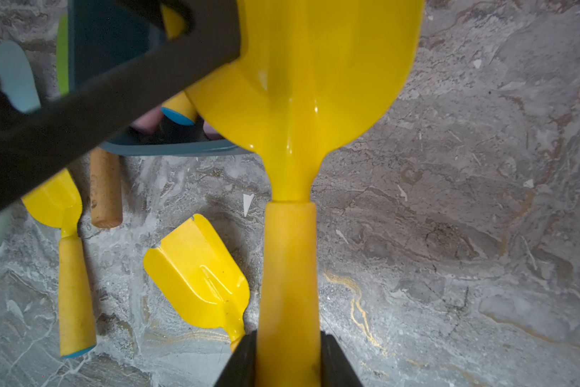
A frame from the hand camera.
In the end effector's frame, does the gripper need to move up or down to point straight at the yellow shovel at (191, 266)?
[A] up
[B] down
[B] down
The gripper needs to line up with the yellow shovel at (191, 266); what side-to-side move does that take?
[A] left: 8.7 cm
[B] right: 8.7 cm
[A] left: 8.7 cm
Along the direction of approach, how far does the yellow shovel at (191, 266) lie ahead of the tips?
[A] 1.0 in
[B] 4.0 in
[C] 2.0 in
[B] 4.0 in
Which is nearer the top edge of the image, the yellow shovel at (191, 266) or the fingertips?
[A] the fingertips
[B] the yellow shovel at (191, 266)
[B] the yellow shovel at (191, 266)
